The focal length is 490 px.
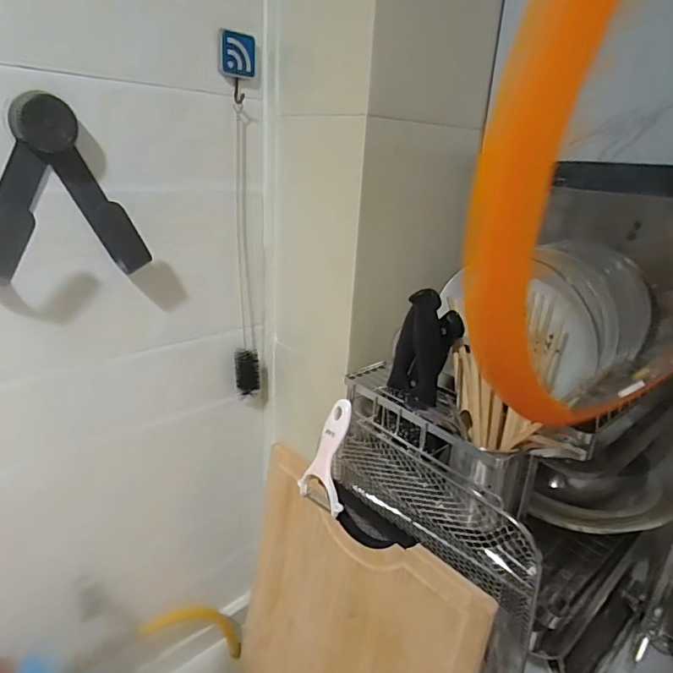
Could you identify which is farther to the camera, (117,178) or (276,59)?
(276,59)

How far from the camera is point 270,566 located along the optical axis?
0.675 metres

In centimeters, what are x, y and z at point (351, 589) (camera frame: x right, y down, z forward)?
(1.7, 28.6, 55.7)

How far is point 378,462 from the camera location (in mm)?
545

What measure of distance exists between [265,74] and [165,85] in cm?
12.6

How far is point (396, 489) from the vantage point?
0.533 metres

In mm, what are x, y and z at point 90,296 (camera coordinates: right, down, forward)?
(-269, -44, 540)

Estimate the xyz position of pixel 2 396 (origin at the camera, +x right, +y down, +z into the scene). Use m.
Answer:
(-0.350, 0.063, 0.516)

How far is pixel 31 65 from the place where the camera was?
1.496 feet

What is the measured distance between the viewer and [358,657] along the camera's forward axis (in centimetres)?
56.1

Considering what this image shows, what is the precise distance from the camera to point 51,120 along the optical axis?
45.2cm

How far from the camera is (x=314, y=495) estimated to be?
0.570 m

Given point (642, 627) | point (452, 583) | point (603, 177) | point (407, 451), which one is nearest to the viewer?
point (452, 583)

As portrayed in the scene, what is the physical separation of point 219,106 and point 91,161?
0.161 meters

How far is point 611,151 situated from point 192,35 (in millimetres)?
466

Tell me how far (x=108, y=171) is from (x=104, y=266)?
10.1 cm

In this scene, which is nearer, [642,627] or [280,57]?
[280,57]

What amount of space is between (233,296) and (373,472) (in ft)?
0.958

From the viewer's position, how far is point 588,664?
2.983ft

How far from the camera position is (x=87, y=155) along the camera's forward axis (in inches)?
19.67

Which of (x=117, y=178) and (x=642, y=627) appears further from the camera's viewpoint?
(x=642, y=627)

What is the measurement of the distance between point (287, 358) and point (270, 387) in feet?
0.202

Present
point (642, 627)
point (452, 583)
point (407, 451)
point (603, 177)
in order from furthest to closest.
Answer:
point (642, 627), point (603, 177), point (407, 451), point (452, 583)
